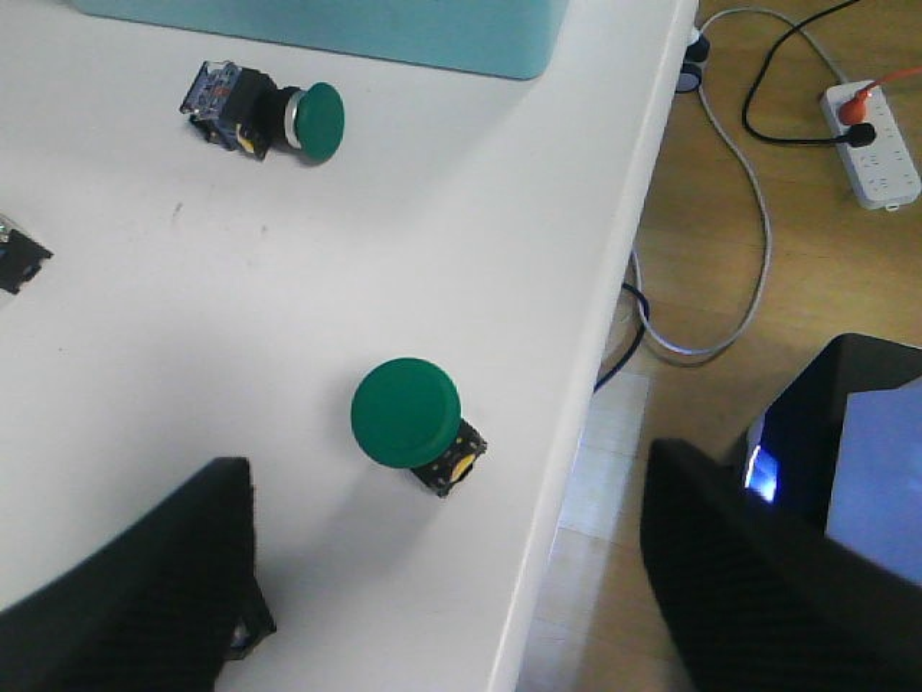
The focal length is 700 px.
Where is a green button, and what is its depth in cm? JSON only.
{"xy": [405, 402], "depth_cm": 23.9}
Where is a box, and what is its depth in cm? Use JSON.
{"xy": [507, 36], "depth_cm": 33.6}
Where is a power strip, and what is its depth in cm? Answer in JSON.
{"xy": [882, 172], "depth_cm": 107.3}
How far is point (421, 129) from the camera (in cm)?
36.9
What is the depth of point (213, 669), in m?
0.093
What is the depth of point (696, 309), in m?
1.117
